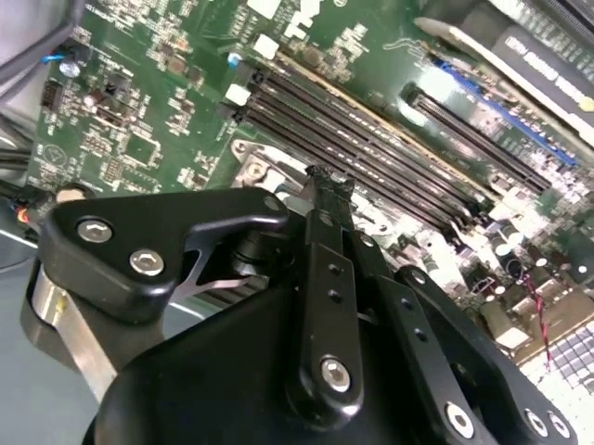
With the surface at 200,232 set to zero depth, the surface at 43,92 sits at 0.086 metres.
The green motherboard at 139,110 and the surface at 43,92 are 0.045 metres apart.
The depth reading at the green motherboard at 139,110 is 0.184 metres.
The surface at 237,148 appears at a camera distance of 0.193 metres.
